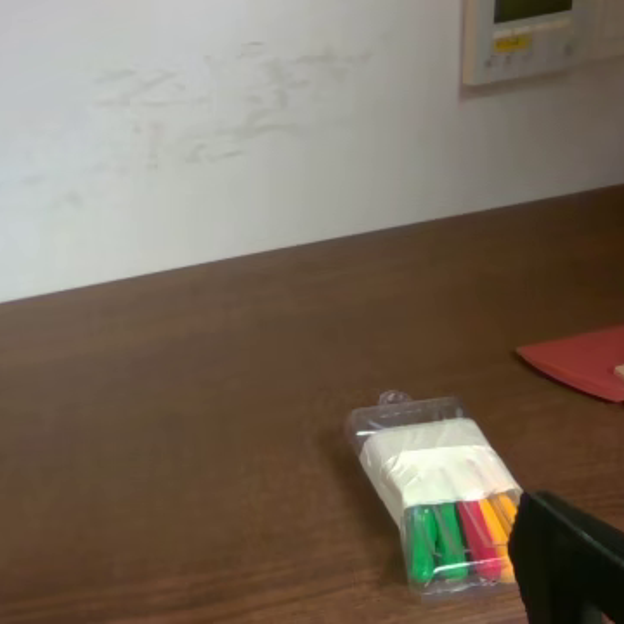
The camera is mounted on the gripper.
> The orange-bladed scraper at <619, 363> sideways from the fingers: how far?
Right by 25.0cm.
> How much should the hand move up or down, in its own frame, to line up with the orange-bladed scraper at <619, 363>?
Down by 11.3cm.
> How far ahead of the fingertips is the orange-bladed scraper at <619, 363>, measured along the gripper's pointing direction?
Approx. 24.9cm.
